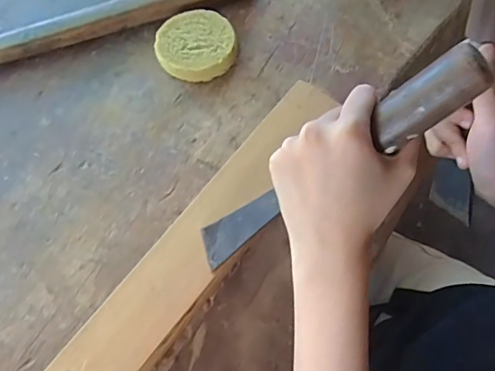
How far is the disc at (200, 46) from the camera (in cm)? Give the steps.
Opposite edges: (153, 46), (237, 46)
Physical size ≈ 8.5 cm
Size in the image = 237 - 153 = 84 px
Focal length ≈ 460 px
Depth = focal length · physical size / size in the image = 460 · 8.5 / 84 = 46.5 cm
